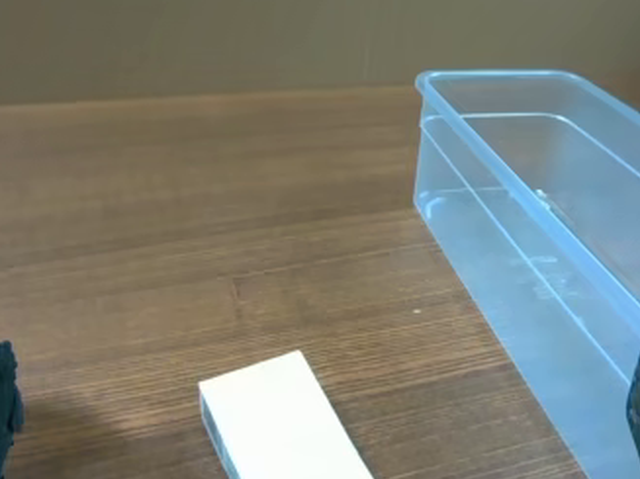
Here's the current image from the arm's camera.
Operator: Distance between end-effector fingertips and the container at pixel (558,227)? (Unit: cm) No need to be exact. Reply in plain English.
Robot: The container at pixel (558,227) is 22 centimeters away.
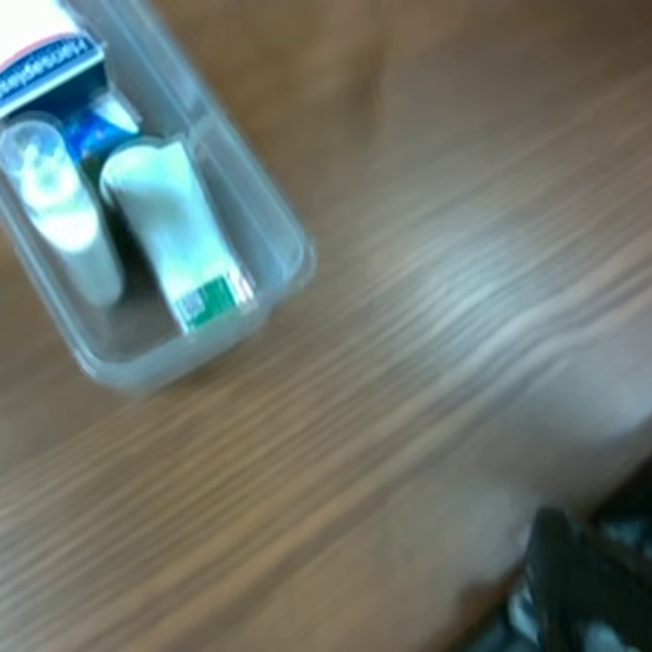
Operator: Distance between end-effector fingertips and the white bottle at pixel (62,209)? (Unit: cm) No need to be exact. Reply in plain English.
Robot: The white bottle at pixel (62,209) is 23 centimeters away.
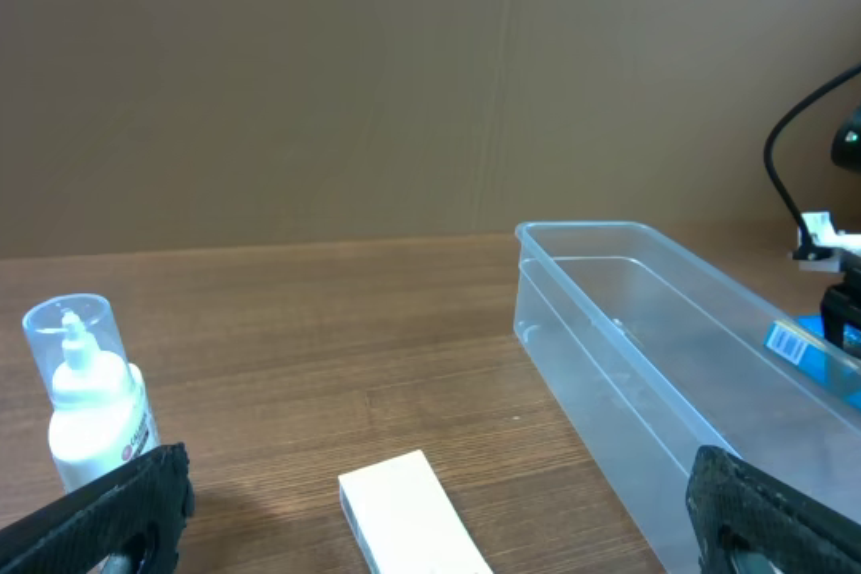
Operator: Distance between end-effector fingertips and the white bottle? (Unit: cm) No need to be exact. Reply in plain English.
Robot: The white bottle is 18 centimeters away.
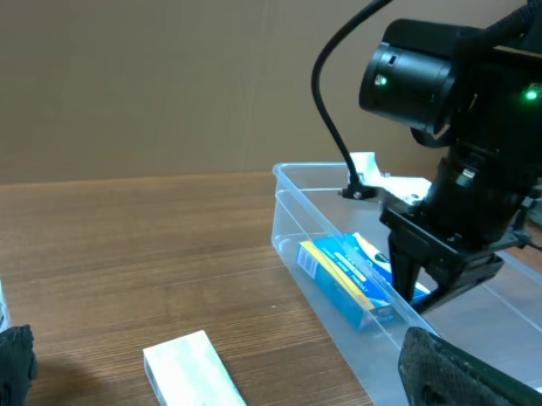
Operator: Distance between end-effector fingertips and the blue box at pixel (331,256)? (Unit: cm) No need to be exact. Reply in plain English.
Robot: The blue box at pixel (331,256) is 26 centimeters away.
